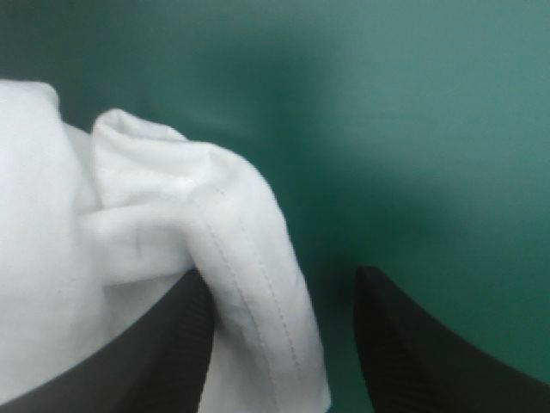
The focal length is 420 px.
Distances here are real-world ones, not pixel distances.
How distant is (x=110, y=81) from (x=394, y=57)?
0.243ft

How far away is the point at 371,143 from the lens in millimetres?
116

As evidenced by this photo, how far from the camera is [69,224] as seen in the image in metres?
0.108

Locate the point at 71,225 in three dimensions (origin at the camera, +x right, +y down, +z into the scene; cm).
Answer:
(-5.1, 1.0, 10.9)

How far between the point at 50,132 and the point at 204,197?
0.139ft

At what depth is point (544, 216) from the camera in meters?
0.121

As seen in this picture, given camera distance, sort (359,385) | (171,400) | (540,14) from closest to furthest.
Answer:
(171,400) < (540,14) < (359,385)

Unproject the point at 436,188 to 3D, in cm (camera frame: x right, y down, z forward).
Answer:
(4.5, 0.1, 11.9)

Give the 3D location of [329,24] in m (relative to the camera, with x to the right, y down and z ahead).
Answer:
(0.014, -0.041, 0.108)

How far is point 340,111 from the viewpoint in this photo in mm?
114

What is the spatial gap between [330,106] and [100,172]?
0.062m

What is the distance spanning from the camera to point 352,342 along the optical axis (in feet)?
0.439

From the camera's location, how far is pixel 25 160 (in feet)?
0.340

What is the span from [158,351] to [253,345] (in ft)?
0.129

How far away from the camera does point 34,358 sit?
0.376 ft

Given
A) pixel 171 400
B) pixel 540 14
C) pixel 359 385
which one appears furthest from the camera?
pixel 359 385

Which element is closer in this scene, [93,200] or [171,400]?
[171,400]

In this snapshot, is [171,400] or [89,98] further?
[89,98]

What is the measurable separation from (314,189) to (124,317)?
0.065 m

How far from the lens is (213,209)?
0.102 meters

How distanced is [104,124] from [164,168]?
0.019 m

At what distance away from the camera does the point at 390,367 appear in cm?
9.0
